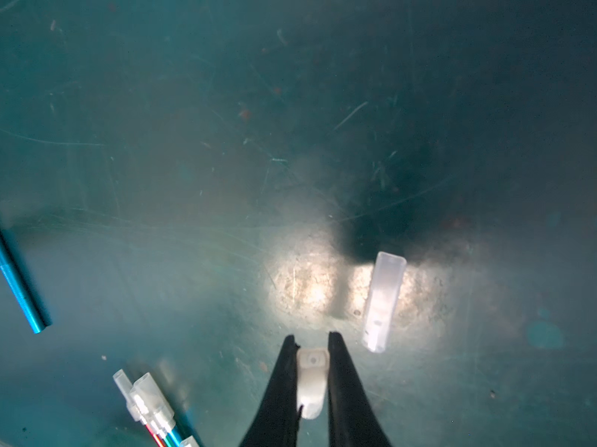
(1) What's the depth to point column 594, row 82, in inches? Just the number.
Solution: 2.6
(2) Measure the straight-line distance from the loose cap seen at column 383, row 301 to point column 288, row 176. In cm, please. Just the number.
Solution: 6.6
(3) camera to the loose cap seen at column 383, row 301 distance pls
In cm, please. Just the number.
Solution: 11.0
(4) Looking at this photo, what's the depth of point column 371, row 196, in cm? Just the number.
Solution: 10.0
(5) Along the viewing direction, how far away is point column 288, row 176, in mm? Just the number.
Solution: 109
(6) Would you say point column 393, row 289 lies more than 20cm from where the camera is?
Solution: no
